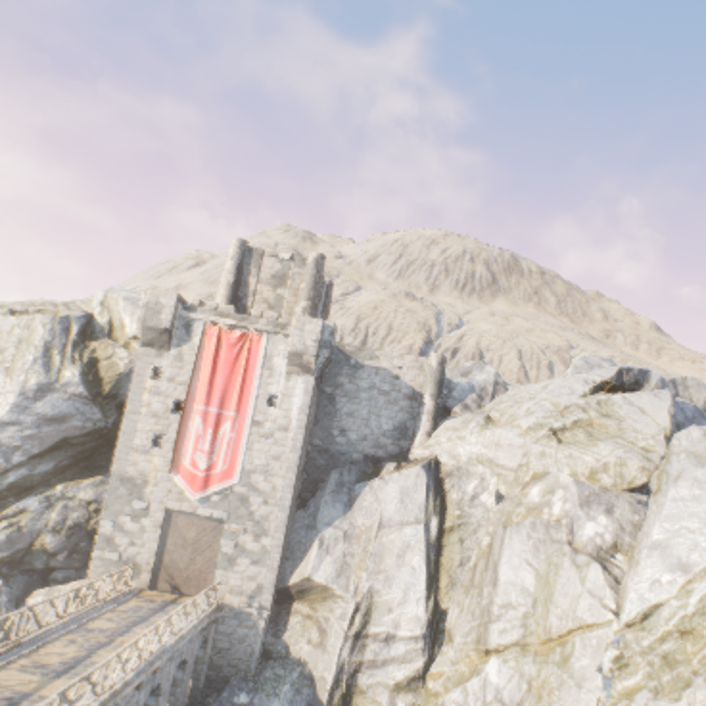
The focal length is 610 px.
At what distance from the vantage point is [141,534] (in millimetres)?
31349

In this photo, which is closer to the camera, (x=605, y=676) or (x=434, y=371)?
(x=605, y=676)

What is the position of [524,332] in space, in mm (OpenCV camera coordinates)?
(22195, -2324, 76706)

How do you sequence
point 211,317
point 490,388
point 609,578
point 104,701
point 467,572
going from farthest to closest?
point 490,388 > point 211,317 > point 467,572 > point 609,578 > point 104,701

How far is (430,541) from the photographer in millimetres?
28964

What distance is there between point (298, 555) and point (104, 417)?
41.1 ft

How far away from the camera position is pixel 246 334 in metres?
32.7

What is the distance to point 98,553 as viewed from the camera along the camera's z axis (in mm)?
31321

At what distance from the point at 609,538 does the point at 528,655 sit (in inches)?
211

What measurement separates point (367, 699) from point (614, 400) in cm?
1896

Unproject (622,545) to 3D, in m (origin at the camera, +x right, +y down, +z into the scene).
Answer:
(10.28, 7.39, 21.85)

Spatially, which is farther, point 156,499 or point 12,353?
point 12,353

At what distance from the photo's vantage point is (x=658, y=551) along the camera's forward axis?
65.4 ft

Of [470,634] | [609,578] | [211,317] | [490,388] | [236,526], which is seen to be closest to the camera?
[609,578]

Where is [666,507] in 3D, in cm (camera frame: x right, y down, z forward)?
(1157, 574, 2104)

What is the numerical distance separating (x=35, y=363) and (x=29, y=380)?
102 centimetres

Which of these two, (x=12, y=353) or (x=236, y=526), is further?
(x=12, y=353)

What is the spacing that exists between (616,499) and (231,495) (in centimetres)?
1852

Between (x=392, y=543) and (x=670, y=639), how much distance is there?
46.7ft

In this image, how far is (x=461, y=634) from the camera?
25.2 metres

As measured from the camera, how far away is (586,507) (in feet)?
78.4

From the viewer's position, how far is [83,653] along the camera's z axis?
21.6 m

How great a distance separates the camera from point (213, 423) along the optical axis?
104ft
